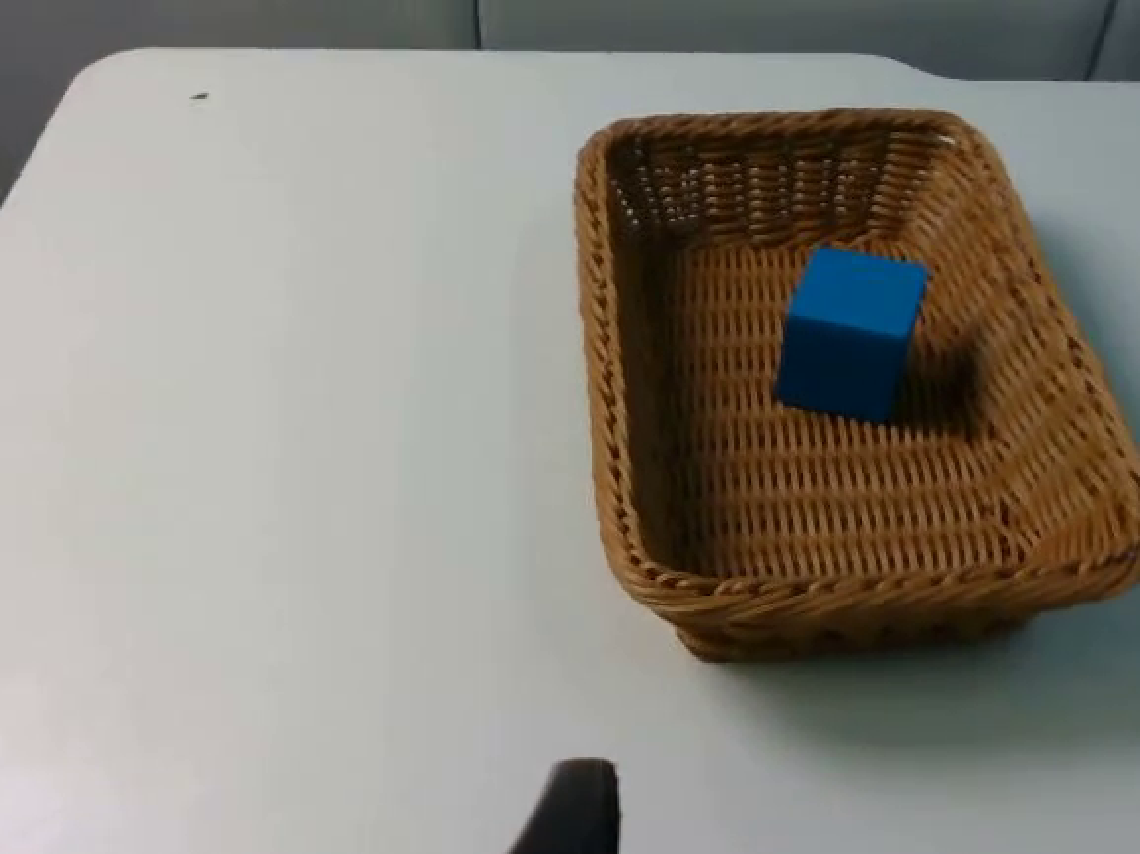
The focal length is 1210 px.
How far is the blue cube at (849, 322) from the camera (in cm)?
51.6
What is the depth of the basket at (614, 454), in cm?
48.1
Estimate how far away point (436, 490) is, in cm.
52.1
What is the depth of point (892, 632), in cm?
44.8
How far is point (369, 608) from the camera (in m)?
0.480
